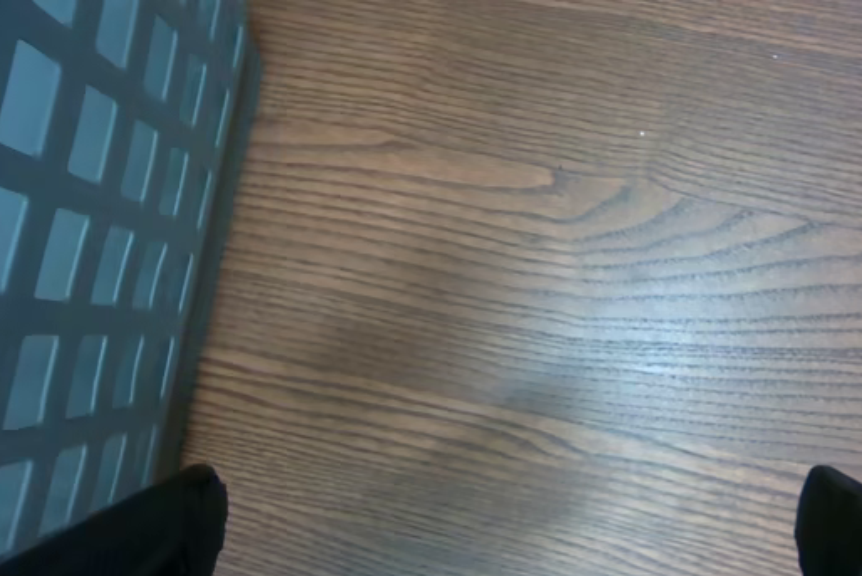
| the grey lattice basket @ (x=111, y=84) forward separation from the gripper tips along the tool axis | 10.4 centimetres. |
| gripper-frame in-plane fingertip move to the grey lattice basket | Left by 11.8 centimetres, up by 6.0 centimetres. |
